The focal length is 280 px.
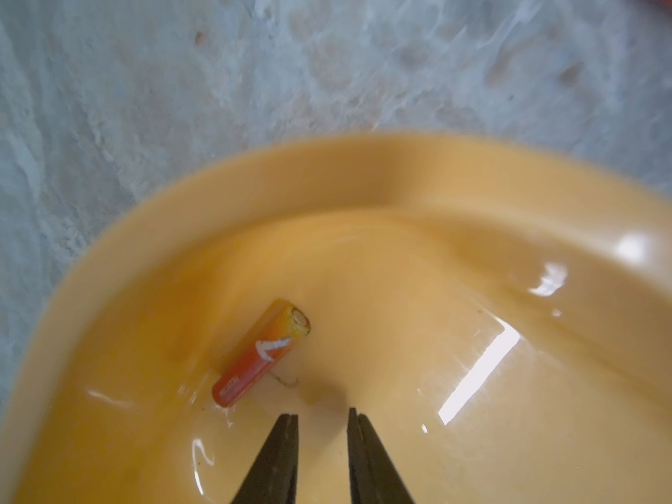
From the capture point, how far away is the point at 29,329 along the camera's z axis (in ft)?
0.346

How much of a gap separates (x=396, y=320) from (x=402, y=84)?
66 mm

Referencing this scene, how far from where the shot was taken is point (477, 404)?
94 mm

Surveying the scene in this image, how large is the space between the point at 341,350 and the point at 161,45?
0.104m

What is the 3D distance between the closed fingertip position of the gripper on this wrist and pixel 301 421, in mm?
16

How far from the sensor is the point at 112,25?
8.0cm

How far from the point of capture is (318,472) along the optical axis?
104mm

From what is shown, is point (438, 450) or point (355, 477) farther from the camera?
point (438, 450)

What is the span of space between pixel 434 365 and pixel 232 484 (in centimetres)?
9.5

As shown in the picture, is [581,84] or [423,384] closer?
[581,84]

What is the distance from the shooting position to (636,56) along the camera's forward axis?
0.235 ft

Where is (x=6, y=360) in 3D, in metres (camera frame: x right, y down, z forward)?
(-0.137, 0.042, 0.110)

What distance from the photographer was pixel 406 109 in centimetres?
7.9

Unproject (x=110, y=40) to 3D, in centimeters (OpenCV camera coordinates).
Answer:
(-6.5, -5.7, 8.1)

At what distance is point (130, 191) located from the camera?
0.297 ft

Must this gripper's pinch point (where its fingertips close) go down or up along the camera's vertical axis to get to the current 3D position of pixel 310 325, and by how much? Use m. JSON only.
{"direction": "up", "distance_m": 0.029}

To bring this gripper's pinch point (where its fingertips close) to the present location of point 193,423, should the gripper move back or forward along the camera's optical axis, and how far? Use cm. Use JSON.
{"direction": "forward", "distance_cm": 1.9}

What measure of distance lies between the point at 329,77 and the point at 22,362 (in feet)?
0.515

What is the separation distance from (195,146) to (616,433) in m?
0.154

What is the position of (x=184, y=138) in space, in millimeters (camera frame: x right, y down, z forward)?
(-47, -32, 86)

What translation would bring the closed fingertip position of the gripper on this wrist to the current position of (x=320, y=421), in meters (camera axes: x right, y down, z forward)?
(-0.002, 0.006, 0.010)

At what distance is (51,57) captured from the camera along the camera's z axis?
8.3cm

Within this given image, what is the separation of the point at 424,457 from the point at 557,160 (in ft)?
0.327

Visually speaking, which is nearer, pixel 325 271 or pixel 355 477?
pixel 355 477

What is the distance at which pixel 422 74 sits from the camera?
0.077 metres
